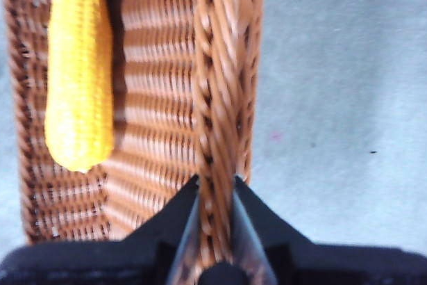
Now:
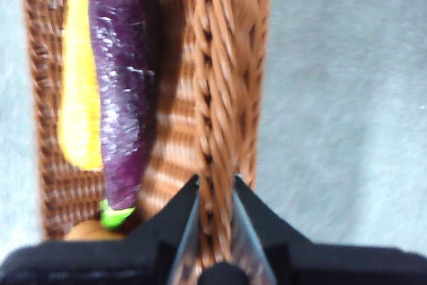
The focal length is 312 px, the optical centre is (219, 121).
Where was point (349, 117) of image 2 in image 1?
[295, 40]
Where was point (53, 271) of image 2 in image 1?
on the gripper
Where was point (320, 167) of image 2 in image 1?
[276, 75]
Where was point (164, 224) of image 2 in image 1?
on the gripper
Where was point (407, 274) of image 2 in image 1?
on the gripper
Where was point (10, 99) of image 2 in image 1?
hidden
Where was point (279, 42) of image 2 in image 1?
out of view
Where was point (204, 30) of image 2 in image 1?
moved
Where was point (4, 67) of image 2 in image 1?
hidden
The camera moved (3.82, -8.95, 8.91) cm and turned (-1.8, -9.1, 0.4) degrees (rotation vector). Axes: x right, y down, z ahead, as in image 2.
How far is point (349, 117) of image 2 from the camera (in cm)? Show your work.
Match in image 1: (295, 40)
Lens distortion: small
With the camera's turn undone = (295, 40) rotated by (1.8, 9.1, -0.4) degrees = (350, 24)
Shift in y = 24 − 117 = -93 px
Pixels from centre = 24 − 121 = -97 px
Depth = (focal length × move down − pixels from centre × move ahead) ÷ shift = (312 × (-8.95) − (-97) × 8.91) ÷ (-93) = (-2792.4 − (-864.27)) ÷ (-93) = -1928.13 ÷ (-93) = 20.7 cm
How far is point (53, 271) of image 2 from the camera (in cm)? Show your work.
Match in image 1: it moves with the camera, so can't triangulate
Estimated depth ≈ 5.3 cm
